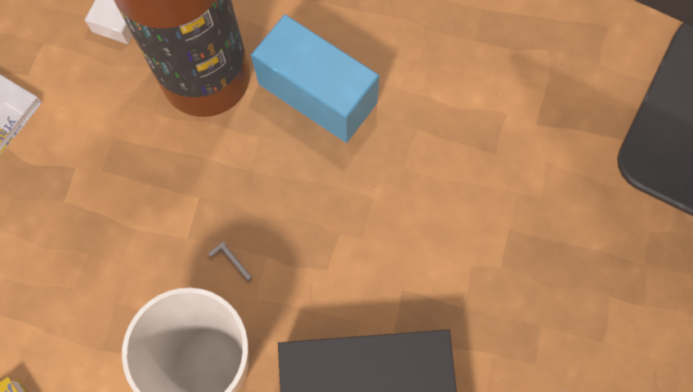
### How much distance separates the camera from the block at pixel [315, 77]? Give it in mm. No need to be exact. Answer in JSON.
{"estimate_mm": 621}

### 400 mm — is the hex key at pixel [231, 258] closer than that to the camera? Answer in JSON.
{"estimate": false}

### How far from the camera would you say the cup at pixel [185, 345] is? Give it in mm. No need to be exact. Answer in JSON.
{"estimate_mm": 614}

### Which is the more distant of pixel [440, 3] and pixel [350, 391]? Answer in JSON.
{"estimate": "pixel [440, 3]"}

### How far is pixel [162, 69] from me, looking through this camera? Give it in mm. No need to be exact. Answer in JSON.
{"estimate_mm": 595}

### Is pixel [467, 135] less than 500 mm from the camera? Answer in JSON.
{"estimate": false}

